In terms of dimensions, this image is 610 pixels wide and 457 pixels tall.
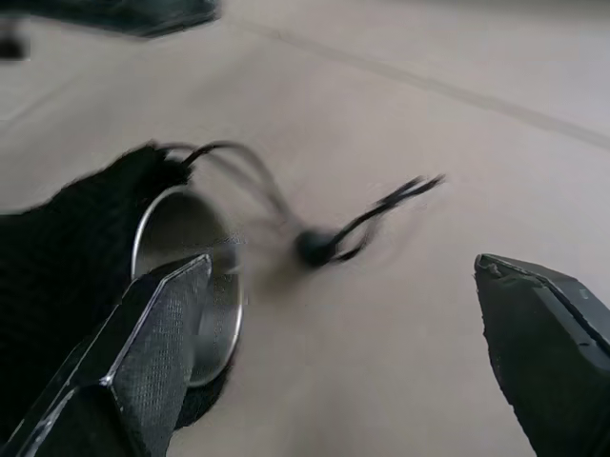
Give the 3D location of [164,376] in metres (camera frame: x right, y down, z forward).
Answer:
(-0.026, 0.028, 0.071)

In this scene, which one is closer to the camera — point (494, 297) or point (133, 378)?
point (133, 378)

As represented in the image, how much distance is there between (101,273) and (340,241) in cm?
9.1

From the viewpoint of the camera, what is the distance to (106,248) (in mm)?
95

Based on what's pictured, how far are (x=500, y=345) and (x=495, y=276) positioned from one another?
0.02 metres

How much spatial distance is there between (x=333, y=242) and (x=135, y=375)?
0.10 metres

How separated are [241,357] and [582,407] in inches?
3.93

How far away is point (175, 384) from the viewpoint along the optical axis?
0.07 metres

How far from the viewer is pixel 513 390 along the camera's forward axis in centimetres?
7.7

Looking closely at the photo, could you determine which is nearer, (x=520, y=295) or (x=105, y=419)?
(x=105, y=419)

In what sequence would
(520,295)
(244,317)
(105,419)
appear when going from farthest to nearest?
(244,317), (520,295), (105,419)

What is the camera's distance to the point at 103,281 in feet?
0.30

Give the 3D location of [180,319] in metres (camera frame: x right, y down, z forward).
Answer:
(-0.026, 0.020, 0.081)

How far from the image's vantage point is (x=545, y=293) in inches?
2.84

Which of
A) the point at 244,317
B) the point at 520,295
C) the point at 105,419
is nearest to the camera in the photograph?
the point at 105,419

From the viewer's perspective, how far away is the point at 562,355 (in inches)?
2.51

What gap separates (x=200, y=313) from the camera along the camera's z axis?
94mm

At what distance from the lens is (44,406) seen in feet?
0.17

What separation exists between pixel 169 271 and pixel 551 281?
0.08 meters

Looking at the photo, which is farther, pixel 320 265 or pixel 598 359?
pixel 320 265

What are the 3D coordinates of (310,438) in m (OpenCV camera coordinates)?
(0.003, 0.061, 0.108)

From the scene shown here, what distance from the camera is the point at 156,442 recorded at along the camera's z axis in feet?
0.21

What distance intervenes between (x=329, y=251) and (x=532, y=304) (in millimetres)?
88
